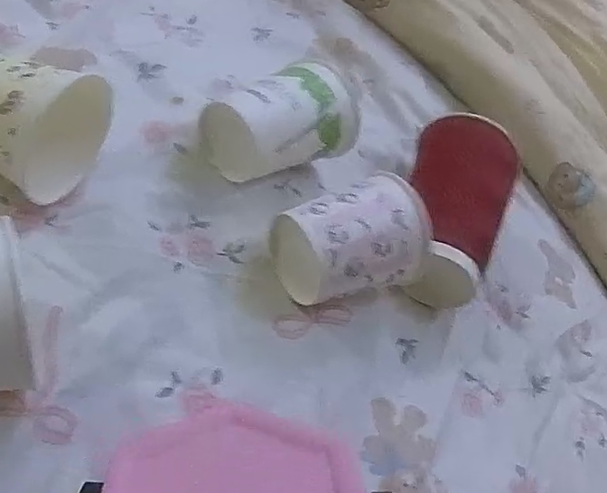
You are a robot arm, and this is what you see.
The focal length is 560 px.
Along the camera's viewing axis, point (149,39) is 38.0 centimetres out.
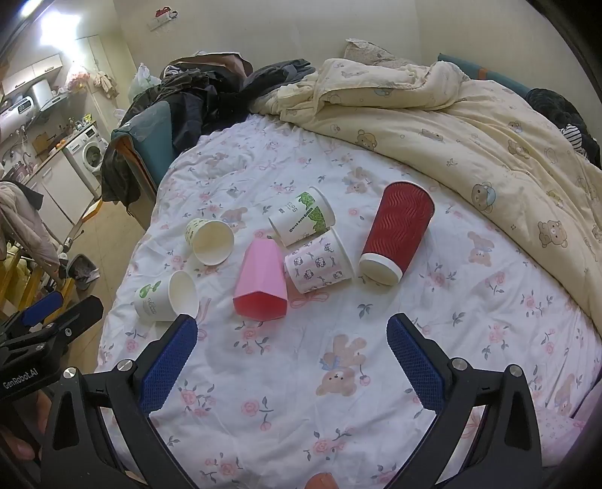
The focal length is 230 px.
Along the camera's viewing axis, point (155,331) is 28.8 centimetres out.
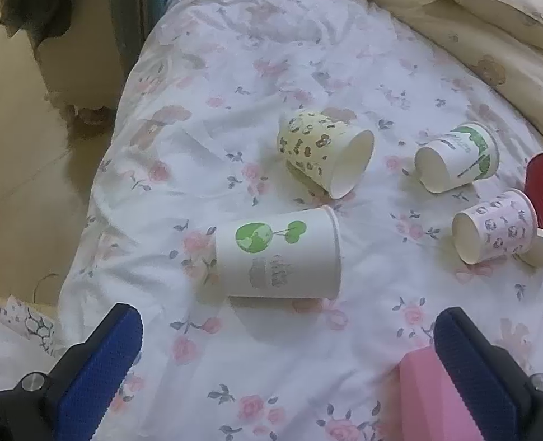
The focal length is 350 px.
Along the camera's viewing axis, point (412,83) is 45.2 centimetres out.
